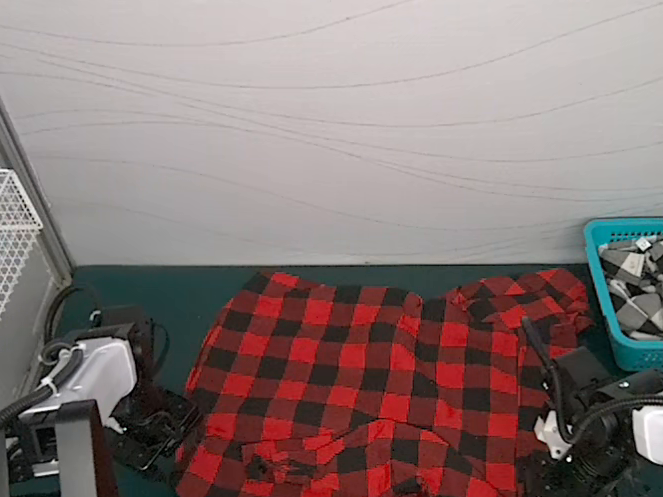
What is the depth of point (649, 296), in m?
1.103
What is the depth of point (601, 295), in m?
1.075
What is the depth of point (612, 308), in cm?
105.6
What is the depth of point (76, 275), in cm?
125.1
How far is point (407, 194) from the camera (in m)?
1.156
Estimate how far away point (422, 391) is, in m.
1.068
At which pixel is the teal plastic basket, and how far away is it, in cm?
(648, 353), 105.6 cm
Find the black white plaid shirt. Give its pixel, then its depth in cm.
(659, 286), 112.6 cm
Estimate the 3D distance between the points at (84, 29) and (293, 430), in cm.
60.0
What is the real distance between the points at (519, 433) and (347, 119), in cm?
52.0
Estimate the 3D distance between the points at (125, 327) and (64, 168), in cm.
47.8
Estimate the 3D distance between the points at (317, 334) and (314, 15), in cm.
45.6
